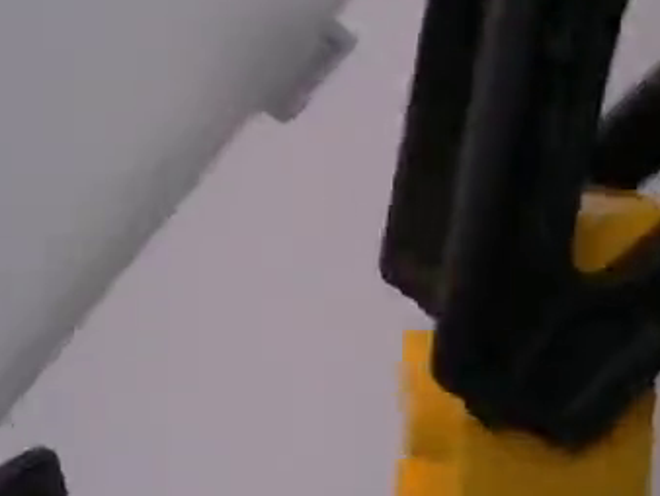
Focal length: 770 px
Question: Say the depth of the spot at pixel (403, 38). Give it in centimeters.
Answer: 41.1 centimeters

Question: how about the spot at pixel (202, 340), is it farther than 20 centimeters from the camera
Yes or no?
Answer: yes

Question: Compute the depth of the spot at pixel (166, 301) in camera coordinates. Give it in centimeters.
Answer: 42.6 centimeters

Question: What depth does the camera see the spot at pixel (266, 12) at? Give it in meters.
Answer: 0.455 meters

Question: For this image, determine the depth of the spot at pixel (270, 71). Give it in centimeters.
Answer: 47.3 centimeters

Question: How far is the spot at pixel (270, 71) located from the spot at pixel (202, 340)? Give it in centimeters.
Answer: 17.5 centimeters

